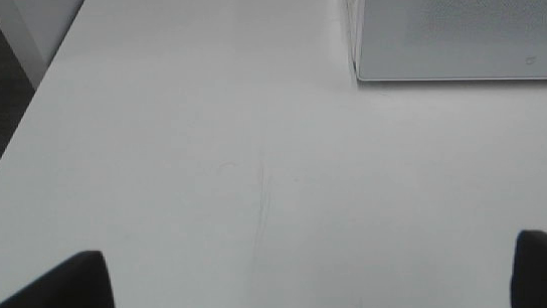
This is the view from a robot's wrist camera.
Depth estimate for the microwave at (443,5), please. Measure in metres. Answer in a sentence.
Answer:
The camera is separated from the microwave by 0.460 m.
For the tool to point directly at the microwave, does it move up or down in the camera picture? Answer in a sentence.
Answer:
From the wrist cam's viewpoint, getting the tool on the microwave means going up.
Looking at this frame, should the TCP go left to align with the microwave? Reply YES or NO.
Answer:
NO
